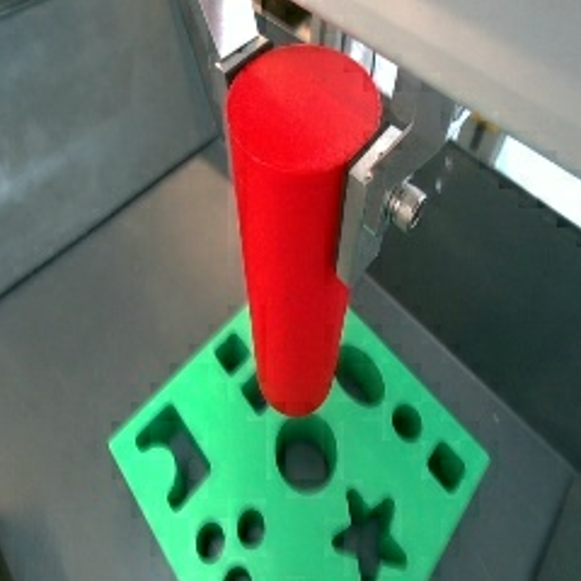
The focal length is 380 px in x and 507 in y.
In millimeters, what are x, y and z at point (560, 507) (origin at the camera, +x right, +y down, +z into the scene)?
(253, 153, 361)

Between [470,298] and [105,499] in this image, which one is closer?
[105,499]

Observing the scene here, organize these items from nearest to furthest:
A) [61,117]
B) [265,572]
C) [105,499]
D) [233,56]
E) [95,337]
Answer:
[233,56]
[265,572]
[105,499]
[95,337]
[61,117]

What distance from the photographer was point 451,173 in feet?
1.106

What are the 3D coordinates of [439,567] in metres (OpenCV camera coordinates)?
(0.129, 0.181, 0.332)

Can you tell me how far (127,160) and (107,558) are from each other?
363 millimetres

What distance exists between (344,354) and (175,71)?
0.386 m

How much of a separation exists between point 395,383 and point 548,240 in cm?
15.2

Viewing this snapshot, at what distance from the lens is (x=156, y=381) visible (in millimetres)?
396

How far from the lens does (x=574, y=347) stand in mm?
329

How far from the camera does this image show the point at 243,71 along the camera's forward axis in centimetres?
12.9

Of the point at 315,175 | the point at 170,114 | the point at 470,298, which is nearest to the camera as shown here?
the point at 315,175

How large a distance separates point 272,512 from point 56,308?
1.021ft

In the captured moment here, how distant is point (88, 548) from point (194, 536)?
0.368 ft

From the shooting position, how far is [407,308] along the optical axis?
0.448 metres

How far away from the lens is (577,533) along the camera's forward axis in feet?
1.069

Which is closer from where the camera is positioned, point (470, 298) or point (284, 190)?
point (284, 190)

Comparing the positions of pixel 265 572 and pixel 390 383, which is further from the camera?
pixel 390 383

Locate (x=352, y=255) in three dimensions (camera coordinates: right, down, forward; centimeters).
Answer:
(2.0, -0.9, 12.7)

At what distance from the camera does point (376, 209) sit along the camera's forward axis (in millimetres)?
114

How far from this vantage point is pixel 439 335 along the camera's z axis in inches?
16.94

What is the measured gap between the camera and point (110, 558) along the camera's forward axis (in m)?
0.321

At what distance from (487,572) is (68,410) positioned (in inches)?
16.14
